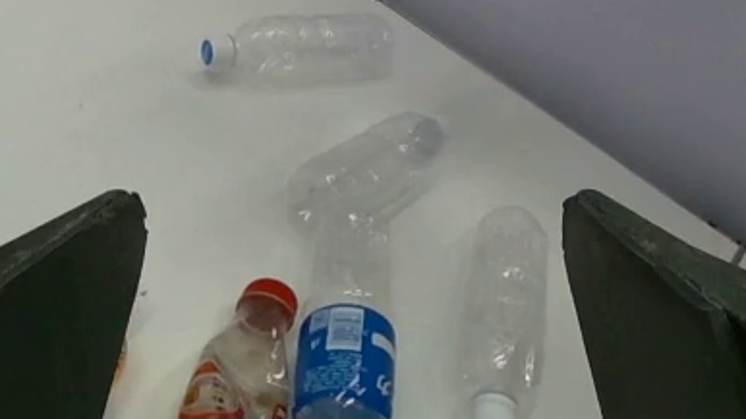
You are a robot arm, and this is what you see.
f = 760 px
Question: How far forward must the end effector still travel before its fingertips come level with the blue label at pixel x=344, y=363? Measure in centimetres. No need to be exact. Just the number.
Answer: 9

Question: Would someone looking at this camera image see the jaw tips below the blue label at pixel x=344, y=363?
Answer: no

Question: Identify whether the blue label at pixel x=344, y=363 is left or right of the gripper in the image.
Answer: left

